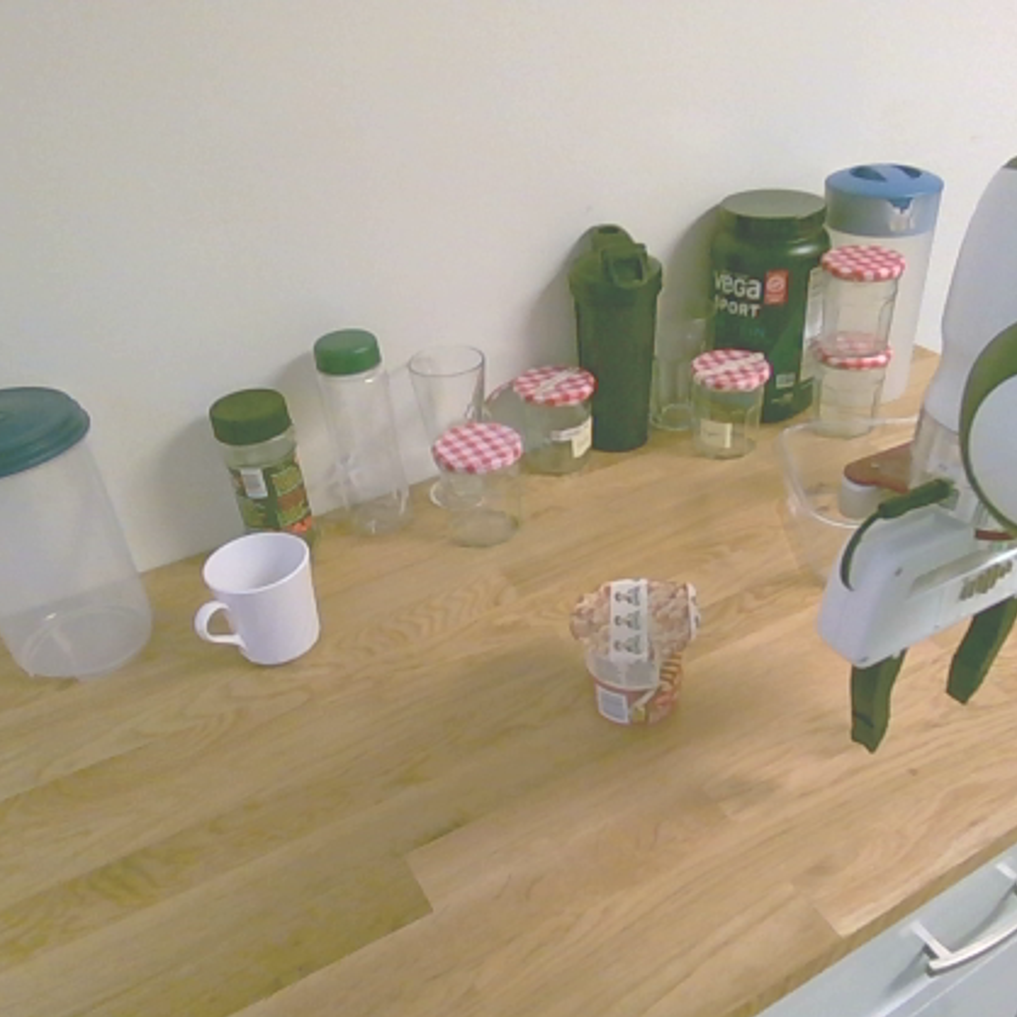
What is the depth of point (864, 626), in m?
0.508
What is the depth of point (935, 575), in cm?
52.3
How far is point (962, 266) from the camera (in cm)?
46.2
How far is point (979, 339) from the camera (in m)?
0.458
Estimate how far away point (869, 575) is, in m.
0.497
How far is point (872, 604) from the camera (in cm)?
50.1
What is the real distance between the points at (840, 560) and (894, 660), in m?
0.084
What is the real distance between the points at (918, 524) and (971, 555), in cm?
5.0
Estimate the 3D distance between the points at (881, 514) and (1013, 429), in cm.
12.5
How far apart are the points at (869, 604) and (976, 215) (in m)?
0.194
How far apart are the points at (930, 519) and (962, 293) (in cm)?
11.6
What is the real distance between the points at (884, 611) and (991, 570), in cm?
8.8
